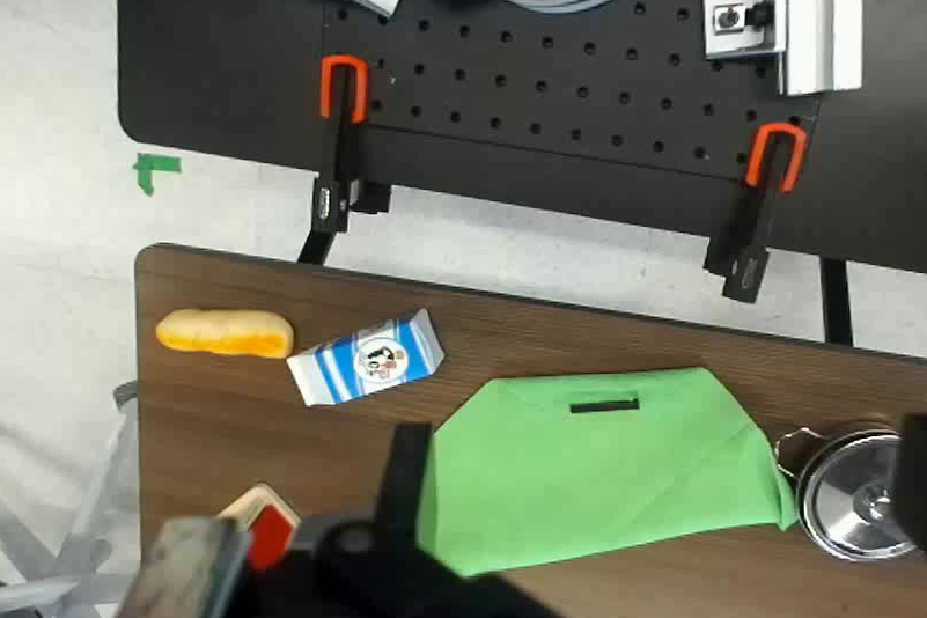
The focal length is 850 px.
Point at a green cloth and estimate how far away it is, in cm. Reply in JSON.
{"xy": [596, 472], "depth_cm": 63.3}
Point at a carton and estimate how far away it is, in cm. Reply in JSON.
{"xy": [366, 358], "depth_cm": 60.3}
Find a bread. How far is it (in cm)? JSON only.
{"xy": [223, 333], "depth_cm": 61.6}
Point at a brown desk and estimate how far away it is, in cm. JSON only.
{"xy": [538, 337], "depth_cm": 61.0}
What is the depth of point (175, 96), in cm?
56.0
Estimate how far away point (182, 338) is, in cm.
62.7
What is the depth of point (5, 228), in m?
1.388
